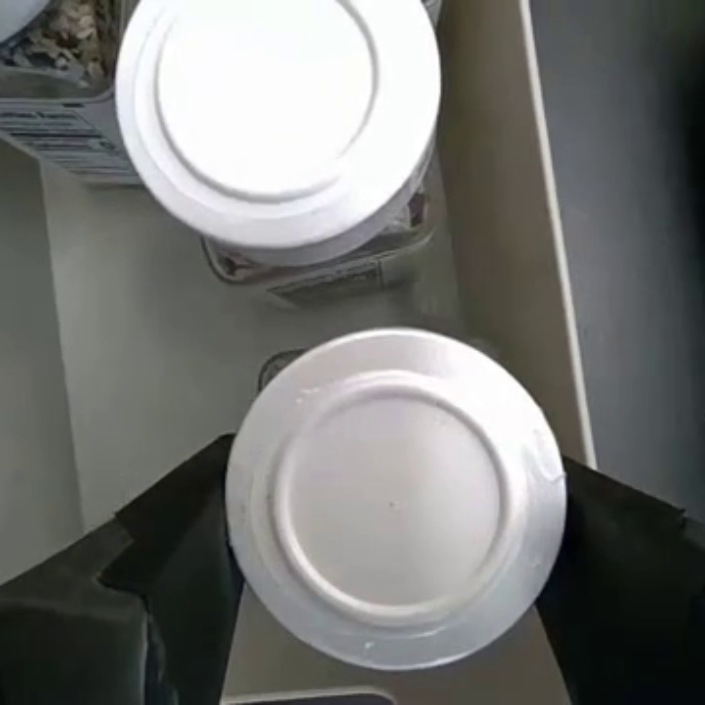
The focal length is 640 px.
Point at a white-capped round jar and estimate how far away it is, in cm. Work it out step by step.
Location: (279, 94)
Opposite edges: (122, 133), (431, 133)
Size in the image = 431 - 122 = 309 px
Physical size ≈ 4.2 cm
Depth = focal length · physical size / size in the image = 640 · 4.2 / 309 = 8.7 cm
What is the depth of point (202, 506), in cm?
7.9
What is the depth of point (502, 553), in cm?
8.0
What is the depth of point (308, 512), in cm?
8.2
